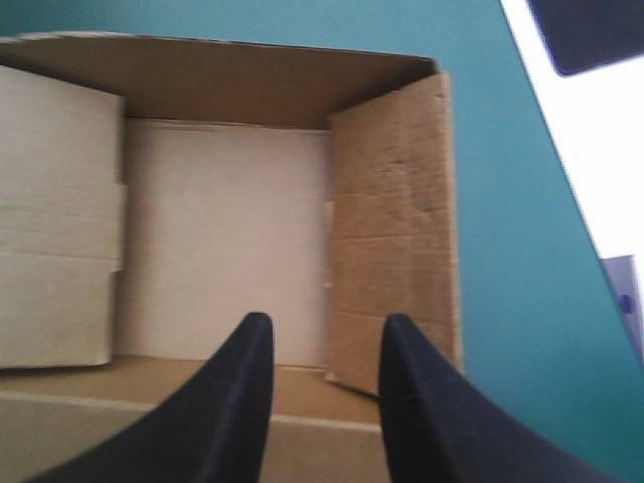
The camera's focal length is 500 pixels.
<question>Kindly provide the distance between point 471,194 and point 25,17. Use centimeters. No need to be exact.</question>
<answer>38 cm</answer>
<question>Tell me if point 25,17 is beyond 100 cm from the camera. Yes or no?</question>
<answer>No</answer>
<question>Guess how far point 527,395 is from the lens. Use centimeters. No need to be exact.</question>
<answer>34 cm</answer>
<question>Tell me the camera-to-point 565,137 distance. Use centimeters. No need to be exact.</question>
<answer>37 cm</answer>
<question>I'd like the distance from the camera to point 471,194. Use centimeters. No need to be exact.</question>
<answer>36 cm</answer>
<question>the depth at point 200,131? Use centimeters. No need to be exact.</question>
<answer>38 cm</answer>
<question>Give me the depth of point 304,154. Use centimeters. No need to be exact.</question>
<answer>38 cm</answer>
